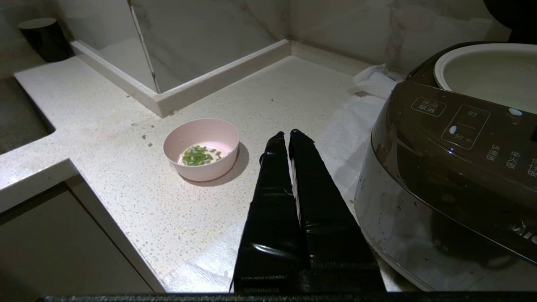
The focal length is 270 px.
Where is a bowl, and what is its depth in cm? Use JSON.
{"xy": [209, 170], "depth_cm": 39.2}
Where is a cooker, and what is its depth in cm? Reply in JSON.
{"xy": [441, 167], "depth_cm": 17.6}
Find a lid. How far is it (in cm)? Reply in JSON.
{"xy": [513, 12], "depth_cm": 34.6}
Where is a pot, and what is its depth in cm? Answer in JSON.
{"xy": [483, 75], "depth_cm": 36.9}
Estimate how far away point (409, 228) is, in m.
0.220
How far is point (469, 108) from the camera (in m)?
0.194
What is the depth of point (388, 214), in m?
0.235
